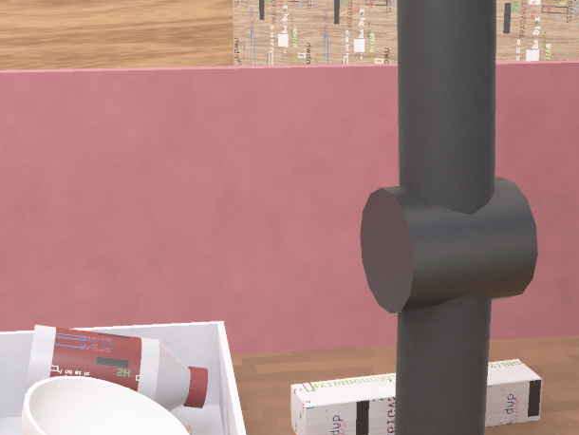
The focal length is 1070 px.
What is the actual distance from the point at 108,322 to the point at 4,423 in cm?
28.2

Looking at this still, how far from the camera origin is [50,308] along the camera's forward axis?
112.5cm

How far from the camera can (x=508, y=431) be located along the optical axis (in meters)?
0.851

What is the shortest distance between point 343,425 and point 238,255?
34.8 cm

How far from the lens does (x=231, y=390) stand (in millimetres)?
749

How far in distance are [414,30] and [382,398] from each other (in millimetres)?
316

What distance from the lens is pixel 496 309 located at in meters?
1.193

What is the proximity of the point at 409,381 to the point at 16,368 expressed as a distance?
34.8cm

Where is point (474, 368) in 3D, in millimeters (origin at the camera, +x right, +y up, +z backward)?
(116, -94, -672)

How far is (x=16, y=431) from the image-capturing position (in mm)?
848

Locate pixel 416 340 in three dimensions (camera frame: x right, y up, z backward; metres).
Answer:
(0.079, -0.077, -0.670)

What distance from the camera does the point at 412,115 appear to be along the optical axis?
0.642 meters

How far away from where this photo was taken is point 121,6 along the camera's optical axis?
5.220ft

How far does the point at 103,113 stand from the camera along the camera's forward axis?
3.541 ft

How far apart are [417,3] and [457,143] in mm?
85

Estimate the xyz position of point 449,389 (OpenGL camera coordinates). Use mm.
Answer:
(100, -108, -670)

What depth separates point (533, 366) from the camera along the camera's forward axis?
38.48 inches
